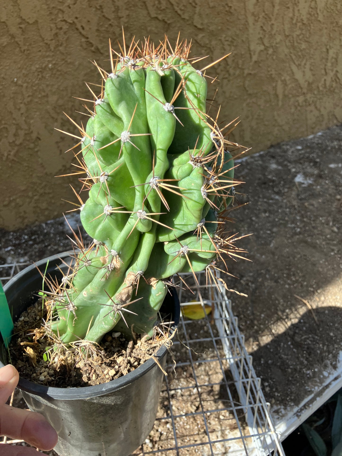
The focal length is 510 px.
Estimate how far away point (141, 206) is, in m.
0.367
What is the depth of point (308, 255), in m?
0.759
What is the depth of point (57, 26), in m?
0.655
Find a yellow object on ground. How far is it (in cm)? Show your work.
Position in the image: (195, 311)
Endpoints: (181, 311), (211, 310)
Size in pixels = √((211 - 181)² + (311 - 310)²) = 30 px
True size ≈ 3.6 cm
Distance from the camera = focal length × true size / size in pixels = 510 × 3.6 / 30 = 61.2 cm
